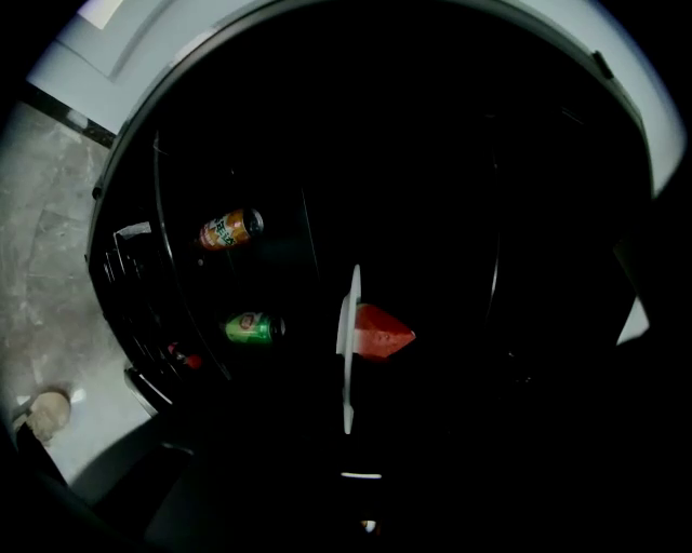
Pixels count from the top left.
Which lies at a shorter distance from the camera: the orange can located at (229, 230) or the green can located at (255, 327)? orange can
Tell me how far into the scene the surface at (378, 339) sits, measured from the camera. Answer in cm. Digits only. 15.3
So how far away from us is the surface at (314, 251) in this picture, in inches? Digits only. 11.4
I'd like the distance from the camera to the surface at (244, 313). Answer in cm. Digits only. 30.4
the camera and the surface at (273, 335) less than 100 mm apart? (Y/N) N
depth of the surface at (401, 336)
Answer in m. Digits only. 0.156
